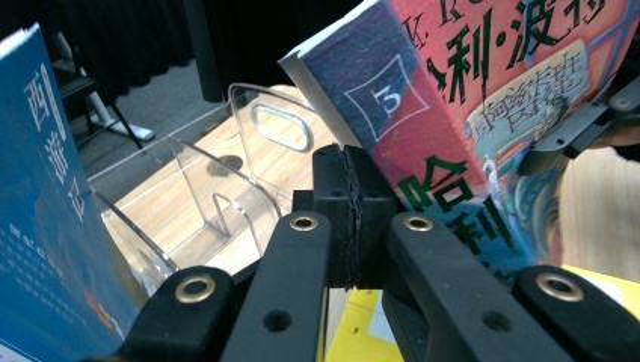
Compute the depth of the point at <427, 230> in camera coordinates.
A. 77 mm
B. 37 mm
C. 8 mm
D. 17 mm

A.

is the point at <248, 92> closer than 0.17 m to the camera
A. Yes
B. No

B.

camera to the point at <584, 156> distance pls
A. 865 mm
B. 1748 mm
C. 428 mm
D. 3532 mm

C.

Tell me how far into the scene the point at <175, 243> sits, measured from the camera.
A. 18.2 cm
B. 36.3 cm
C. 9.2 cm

B.

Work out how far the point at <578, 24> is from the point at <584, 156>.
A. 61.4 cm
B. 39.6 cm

B.

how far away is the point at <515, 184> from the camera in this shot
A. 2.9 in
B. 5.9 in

B.

